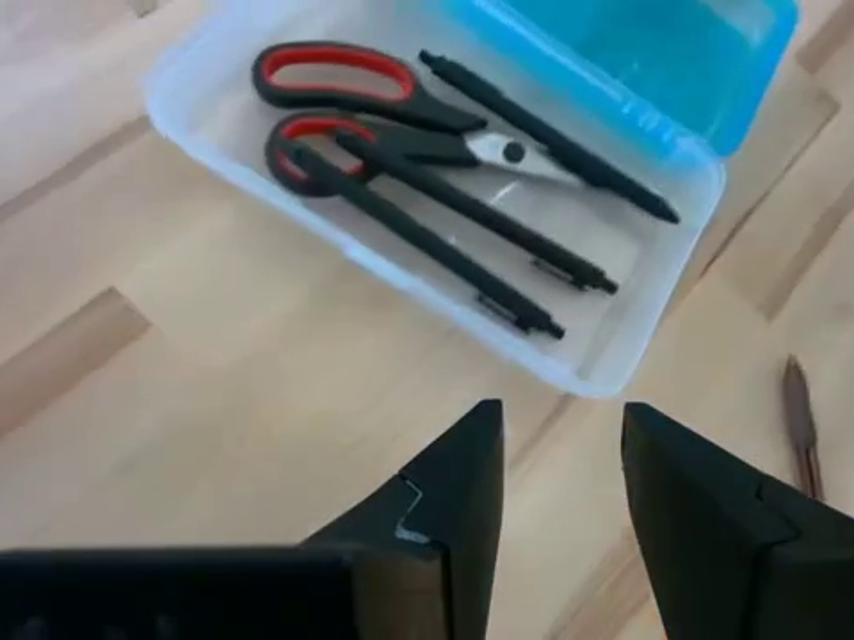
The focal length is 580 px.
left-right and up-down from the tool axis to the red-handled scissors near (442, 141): left: 4.3 cm and up: 4.5 cm
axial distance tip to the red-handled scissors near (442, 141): 18.4 cm
